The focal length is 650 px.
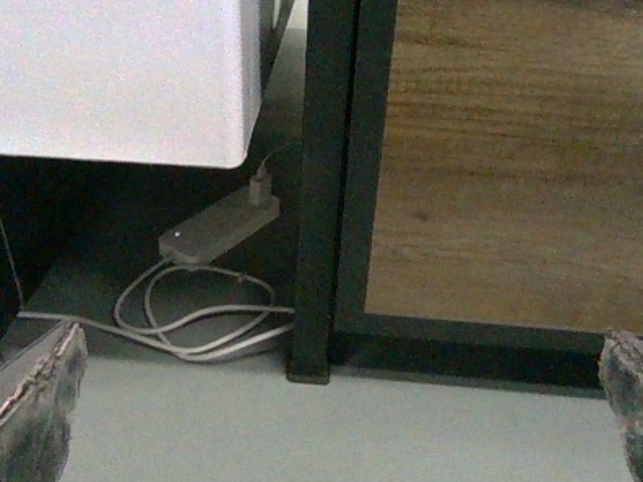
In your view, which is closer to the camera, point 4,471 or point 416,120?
point 4,471

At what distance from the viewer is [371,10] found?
1.765 ft

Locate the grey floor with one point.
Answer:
(255, 481)

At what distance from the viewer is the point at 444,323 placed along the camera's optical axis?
73.8 cm

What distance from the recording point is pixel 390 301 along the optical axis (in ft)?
2.387

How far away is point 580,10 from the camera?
0.533m

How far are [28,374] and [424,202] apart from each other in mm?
585

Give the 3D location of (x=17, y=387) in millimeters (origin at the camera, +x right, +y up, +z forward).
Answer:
(-38, -18, 79)

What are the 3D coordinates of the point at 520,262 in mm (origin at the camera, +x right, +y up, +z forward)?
(204, -21, 680)

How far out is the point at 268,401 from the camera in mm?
798

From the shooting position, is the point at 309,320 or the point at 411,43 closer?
the point at 411,43

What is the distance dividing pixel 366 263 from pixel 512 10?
11.34 inches

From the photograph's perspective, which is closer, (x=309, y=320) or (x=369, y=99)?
(x=369, y=99)

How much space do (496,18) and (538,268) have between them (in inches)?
10.58

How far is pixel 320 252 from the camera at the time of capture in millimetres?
686

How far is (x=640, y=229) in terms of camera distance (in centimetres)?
64.9

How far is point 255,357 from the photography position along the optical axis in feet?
2.792
